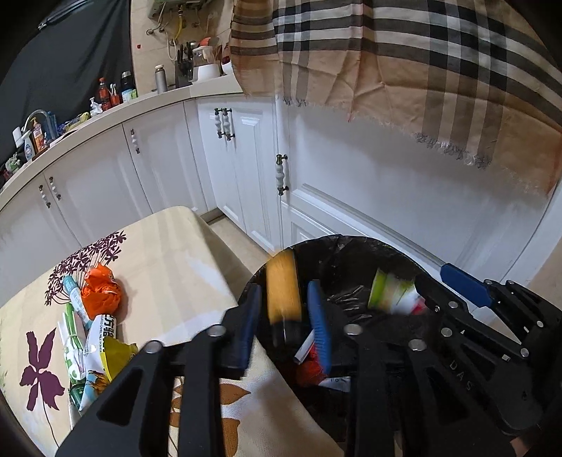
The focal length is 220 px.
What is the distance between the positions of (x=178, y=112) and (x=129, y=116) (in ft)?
0.764

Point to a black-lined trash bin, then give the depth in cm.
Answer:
[354, 253], 31.7 cm

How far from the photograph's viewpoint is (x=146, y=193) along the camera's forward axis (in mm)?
865

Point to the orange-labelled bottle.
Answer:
(282, 291)

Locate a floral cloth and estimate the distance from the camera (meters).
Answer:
(169, 267), 0.187 meters

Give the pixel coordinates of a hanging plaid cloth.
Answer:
[403,52]

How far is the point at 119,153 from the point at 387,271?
1028mm

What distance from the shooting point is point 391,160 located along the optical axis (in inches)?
12.48

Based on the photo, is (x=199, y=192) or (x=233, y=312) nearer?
(x=233, y=312)

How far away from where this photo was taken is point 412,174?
11.72 inches

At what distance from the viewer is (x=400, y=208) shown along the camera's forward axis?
34.7cm

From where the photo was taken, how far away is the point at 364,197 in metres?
0.404

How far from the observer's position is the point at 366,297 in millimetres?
321

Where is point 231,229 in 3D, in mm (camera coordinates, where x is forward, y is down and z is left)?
(1157, -33, 288)

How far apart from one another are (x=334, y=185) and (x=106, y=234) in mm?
1040

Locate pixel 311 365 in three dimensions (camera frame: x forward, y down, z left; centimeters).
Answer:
(25.6, 17.8, -3.8)

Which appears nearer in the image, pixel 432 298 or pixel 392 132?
pixel 432 298

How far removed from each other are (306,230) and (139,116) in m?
0.831

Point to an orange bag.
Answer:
(102, 294)

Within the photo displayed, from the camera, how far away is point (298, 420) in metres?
0.093

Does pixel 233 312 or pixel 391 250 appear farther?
pixel 391 250

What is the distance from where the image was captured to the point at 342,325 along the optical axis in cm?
8.4
